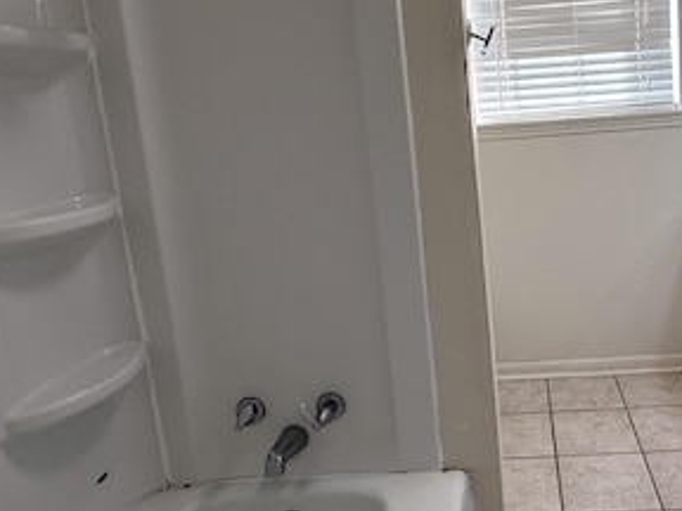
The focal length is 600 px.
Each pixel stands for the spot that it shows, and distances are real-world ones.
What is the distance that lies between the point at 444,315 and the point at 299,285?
0.35 meters

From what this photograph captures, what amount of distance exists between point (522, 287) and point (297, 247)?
160 centimetres

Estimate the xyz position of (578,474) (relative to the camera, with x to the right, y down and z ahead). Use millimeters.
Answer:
(865, 789, 2103)

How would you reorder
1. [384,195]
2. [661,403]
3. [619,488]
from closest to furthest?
[384,195]
[619,488]
[661,403]

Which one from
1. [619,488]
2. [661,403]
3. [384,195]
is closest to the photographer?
[384,195]

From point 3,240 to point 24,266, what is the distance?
112 mm

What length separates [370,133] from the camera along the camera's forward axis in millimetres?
1339

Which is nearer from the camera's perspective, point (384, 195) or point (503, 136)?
point (384, 195)

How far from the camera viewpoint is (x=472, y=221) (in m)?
1.35

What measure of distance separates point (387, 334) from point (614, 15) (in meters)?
1.86

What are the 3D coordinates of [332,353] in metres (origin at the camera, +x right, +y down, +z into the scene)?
(0.00, 0.23, 1.52)

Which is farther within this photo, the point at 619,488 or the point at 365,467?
the point at 619,488

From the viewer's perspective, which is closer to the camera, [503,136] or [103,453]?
[103,453]

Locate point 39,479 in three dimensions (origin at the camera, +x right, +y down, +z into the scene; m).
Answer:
(-0.52, 0.40, 1.36)

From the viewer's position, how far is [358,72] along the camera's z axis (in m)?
1.31

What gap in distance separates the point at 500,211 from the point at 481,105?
50 centimetres

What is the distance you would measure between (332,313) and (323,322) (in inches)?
1.3

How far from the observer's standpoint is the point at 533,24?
2449 mm

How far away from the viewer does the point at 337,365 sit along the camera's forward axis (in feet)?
5.00

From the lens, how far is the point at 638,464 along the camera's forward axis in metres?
2.07

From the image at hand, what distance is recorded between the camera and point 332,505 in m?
1.48

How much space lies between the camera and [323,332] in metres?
1.51

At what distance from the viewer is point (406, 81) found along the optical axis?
1300 mm
